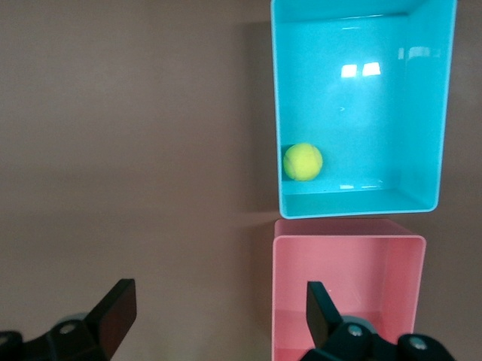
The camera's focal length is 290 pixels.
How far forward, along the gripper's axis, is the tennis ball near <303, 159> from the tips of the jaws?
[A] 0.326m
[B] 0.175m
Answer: A
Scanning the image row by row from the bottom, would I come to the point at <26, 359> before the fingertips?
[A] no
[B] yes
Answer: B
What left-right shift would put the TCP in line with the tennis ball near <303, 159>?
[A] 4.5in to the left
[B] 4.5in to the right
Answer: B
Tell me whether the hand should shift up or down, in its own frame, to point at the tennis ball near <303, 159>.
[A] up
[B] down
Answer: A
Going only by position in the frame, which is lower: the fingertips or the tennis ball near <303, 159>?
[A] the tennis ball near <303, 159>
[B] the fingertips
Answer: B
